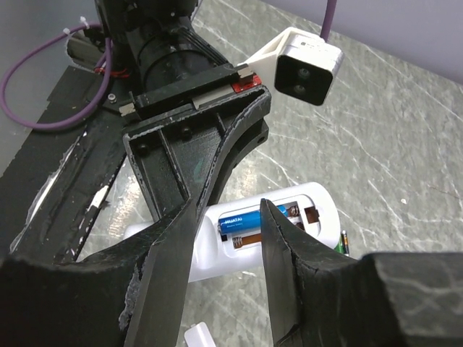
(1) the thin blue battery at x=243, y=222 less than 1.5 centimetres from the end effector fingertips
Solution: no
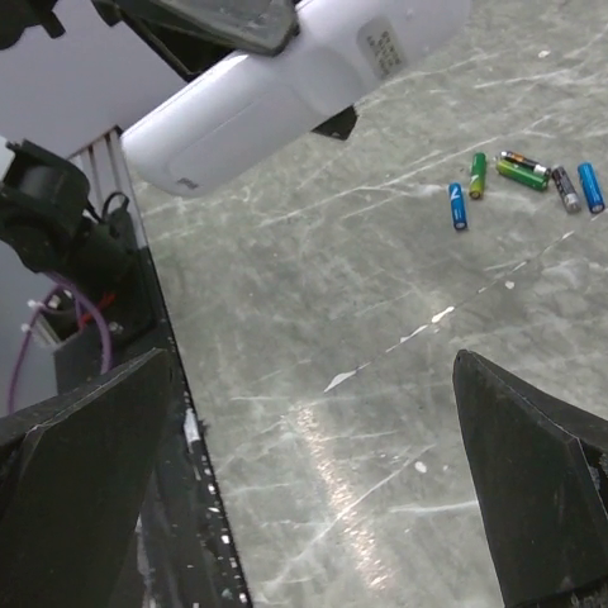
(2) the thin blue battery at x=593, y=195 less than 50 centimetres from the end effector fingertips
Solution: yes
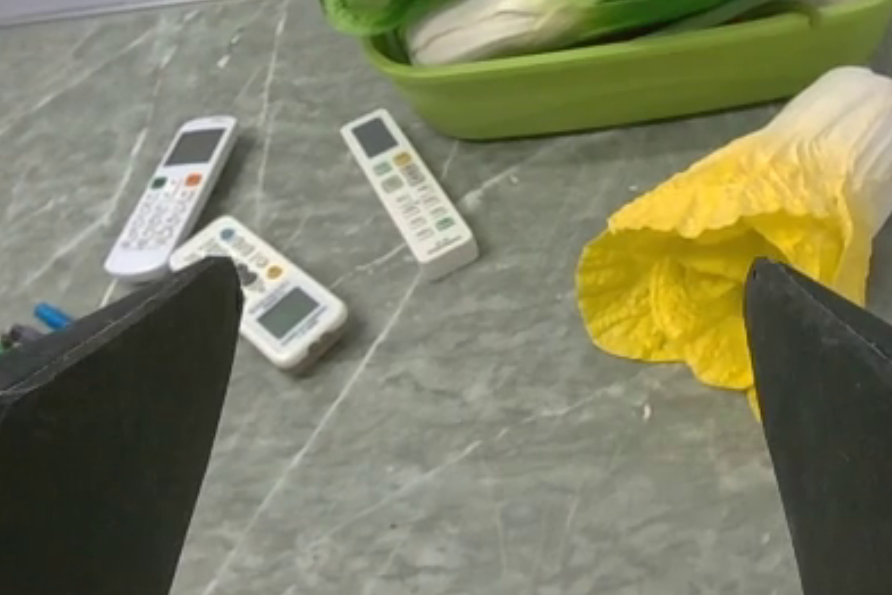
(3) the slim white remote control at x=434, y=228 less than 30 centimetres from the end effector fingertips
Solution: no
